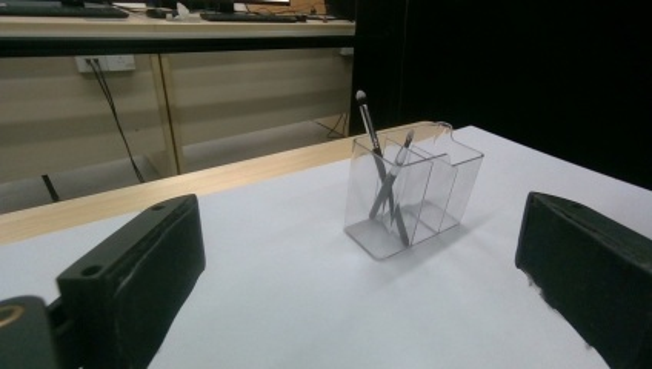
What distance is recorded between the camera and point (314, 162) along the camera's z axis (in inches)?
20.69

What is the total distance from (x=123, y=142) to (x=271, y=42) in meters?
0.697

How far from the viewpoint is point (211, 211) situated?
36.0 cm

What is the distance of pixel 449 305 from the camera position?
0.896ft

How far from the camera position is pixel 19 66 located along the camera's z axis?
100.1cm

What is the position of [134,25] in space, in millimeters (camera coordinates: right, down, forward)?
(-601, -499, 1035)

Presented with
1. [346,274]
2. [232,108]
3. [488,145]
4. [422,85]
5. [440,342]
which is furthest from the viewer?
[232,108]

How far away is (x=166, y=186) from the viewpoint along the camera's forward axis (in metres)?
0.434

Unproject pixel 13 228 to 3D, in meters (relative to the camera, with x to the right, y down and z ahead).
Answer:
(-0.322, 0.045, 0.341)

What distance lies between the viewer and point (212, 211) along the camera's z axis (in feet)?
1.181

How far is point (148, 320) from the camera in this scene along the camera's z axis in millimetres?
66

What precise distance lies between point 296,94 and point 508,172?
4.352 feet

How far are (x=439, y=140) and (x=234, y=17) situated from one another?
1313mm

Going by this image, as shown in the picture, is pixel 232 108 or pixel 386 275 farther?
pixel 232 108

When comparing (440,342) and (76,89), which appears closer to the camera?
(440,342)

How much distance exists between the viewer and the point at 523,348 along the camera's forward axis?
0.797 ft

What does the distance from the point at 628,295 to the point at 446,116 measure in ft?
4.476
